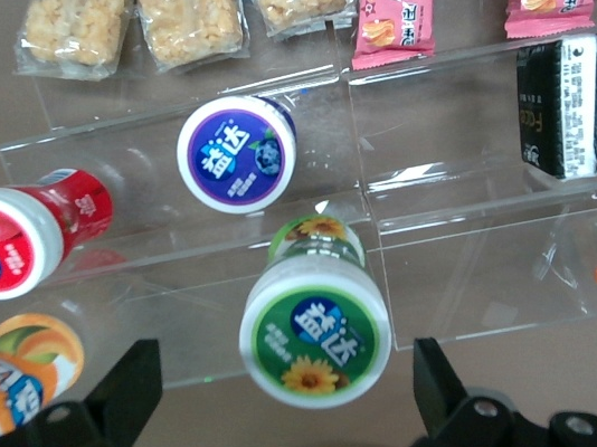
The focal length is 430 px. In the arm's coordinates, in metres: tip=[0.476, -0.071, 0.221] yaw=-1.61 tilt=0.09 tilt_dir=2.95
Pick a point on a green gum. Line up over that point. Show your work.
Green gum: pixel (316, 325)
Where the gripper would land: (290, 343)
Offset right in the picture: about 0.010 m
Offset up in the picture: about 0.008 m
Picture right, in the arm's axes = (cos(yaw), sin(yaw)) = (cos(-1.61), sin(-1.61)) = (-0.039, -0.999)
Picture up, in the arm's axes = (-sin(yaw), cos(yaw)) = (0.999, -0.039)
Move = offset right * picture right + offset up * picture up = 0.010 * (-0.039, -0.999) + 0.008 * (0.999, -0.039) = (0.008, -0.010) m
Target = tip + move = (0.476, -0.071) + (0.008, -0.010) = (0.484, -0.081) m
Length of the move = sqrt(0.008^2 + (-0.010)^2) = 0.013 m
Lined up before the move (within 0.02 m)? 0.013 < 0.02, so yes
